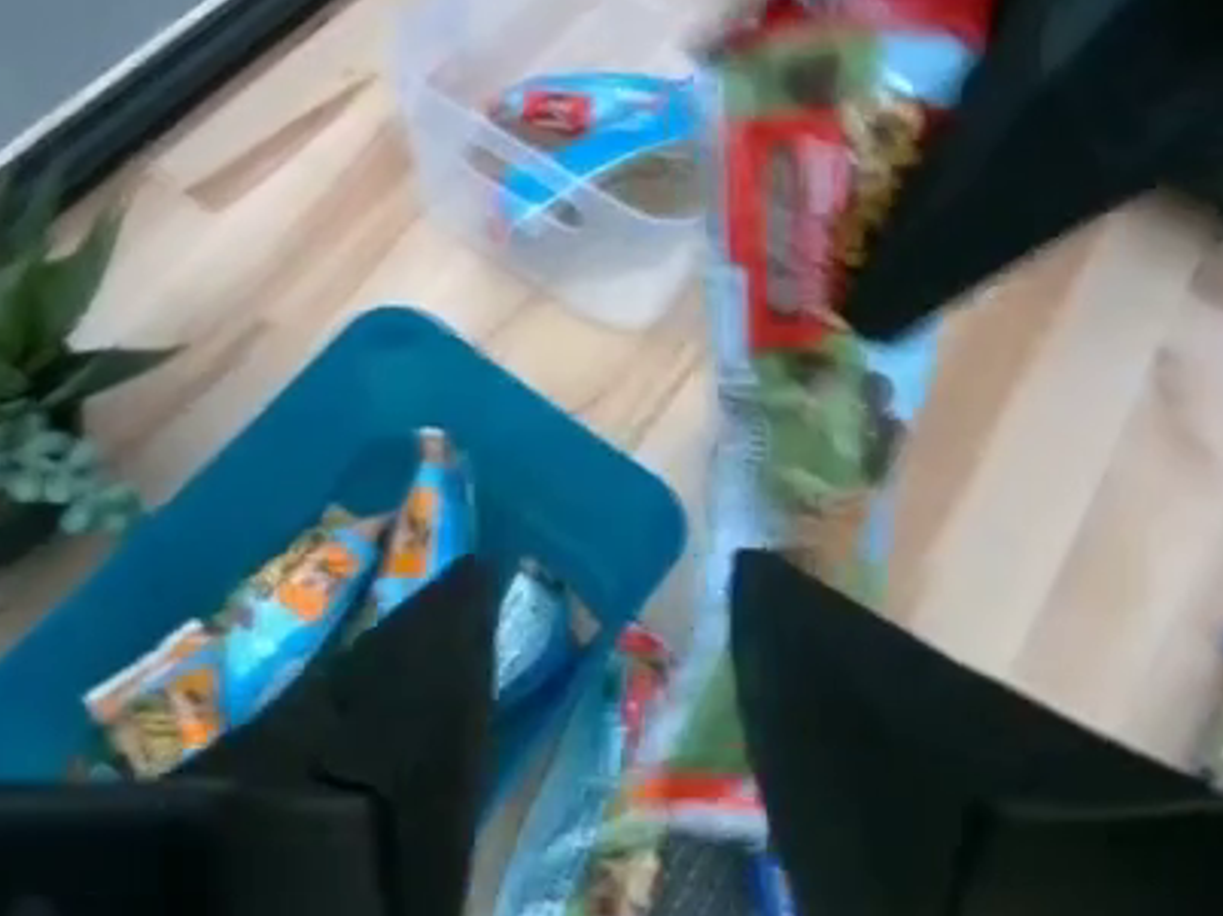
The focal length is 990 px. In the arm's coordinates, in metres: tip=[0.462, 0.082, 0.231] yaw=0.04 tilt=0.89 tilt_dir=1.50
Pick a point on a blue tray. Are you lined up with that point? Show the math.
Blue tray: at (573, 509)
Going straight down, the gripper lands at: (468, 868)
Error right in the image ≈ 0.030 m
Error up in the image ≈ 0.110 m
Image right, in the arm's axes = (cos(yaw), sin(yaw)) = (cos(0.04), sin(0.04)) = (0.999, 0.040)
Image up, in the arm's axes = (-sin(yaw), cos(yaw)) = (-0.040, 0.999)
Move = error right * image right + error up * image up = 0.030 * (0.999, 0.040) + 0.110 * (-0.040, 0.999) = (0.026, 0.111) m
Target = tip + move = (0.462, 0.082) + (0.026, 0.111) = (0.488, 0.193) m
Distance to move = sqrt(0.026^2 + 0.111^2) = 0.114 m
Lined up (within 0.02 m)? 0.114 >= 0.02, so no
